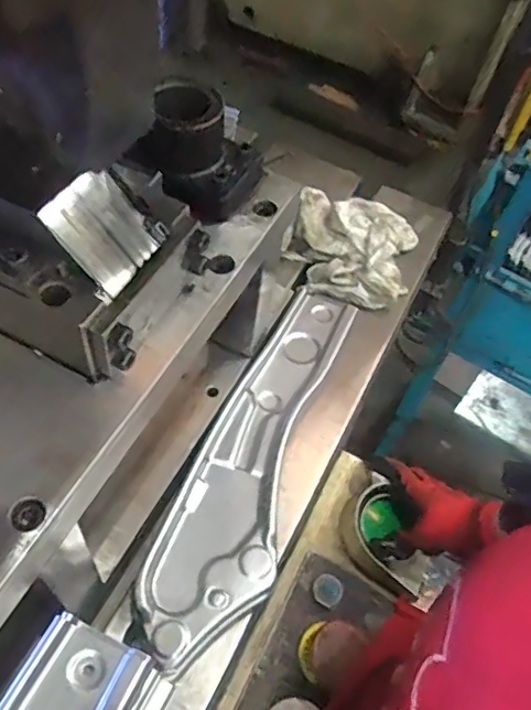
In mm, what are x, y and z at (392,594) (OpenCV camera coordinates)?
(127, 240, 614)

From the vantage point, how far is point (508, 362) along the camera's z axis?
112.0 cm

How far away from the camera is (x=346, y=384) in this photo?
71.4 cm

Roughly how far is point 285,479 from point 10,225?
0.379 metres

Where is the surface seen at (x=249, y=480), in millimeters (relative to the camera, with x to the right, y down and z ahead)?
(-16, 125, 613)

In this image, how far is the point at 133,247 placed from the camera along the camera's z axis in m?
0.418

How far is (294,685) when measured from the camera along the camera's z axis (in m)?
0.553

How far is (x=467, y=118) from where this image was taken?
2373 mm

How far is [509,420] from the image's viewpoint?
1.681 metres

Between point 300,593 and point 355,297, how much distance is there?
1.195 ft

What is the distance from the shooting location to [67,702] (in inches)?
16.20

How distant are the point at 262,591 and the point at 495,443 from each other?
1244 millimetres

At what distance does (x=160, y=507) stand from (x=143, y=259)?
0.919 feet

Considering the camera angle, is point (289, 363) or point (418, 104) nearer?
point (289, 363)

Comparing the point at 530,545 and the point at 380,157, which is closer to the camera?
the point at 530,545

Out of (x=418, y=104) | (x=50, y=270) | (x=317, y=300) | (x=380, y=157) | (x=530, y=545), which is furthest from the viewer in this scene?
(x=418, y=104)

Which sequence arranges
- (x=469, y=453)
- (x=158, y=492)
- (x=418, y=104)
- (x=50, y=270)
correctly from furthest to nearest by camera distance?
(x=418, y=104) > (x=469, y=453) > (x=158, y=492) > (x=50, y=270)

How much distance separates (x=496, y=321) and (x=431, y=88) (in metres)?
1.836

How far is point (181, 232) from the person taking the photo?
441 millimetres

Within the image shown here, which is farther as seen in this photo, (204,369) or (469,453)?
(469,453)

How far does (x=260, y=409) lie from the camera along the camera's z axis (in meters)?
0.662

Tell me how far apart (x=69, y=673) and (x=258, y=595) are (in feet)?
0.594

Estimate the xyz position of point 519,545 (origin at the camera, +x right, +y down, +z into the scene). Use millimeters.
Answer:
(118, 88, 286)
